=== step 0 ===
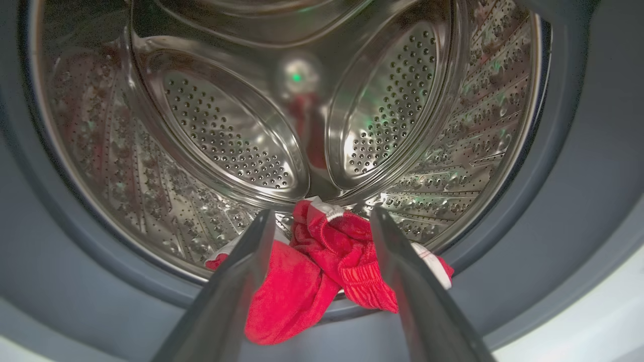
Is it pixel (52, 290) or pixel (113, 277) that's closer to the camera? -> Pixel (52, 290)
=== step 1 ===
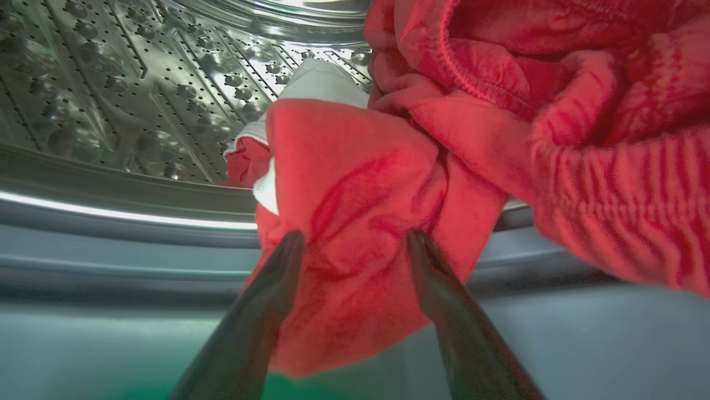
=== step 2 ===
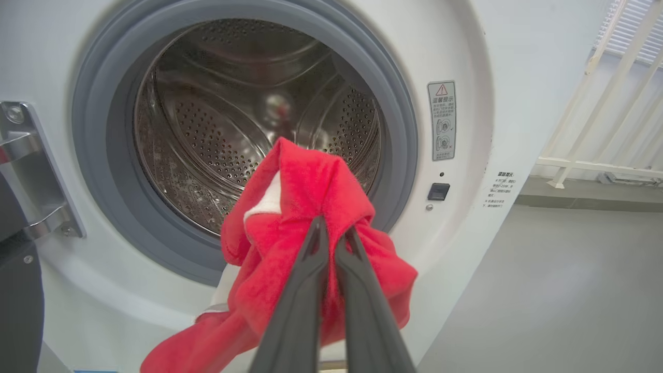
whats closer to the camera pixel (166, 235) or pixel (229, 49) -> Pixel (166, 235)
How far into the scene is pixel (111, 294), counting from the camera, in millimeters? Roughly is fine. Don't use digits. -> Two hundred eighty-two millimetres
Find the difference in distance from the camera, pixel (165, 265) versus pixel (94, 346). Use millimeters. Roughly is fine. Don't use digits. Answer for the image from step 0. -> Seventy-eight millimetres
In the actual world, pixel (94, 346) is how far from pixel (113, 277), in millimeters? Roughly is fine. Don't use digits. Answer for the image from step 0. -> Forty-five millimetres
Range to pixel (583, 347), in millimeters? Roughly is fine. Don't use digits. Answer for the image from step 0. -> One hundred thirty-eight millimetres
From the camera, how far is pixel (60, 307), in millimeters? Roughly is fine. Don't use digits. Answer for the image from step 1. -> Ninety-five millimetres
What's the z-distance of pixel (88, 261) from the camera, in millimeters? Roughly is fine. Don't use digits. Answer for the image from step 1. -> One hundred six millimetres
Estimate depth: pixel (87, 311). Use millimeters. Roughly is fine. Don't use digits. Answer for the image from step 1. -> Ninety-eight millimetres
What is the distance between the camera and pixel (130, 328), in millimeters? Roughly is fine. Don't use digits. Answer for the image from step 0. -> One hundred sixty millimetres
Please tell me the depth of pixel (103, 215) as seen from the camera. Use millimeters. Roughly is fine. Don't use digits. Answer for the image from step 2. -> Two hundred forty-four millimetres
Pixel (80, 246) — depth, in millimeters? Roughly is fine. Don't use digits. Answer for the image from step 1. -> One hundred eight millimetres
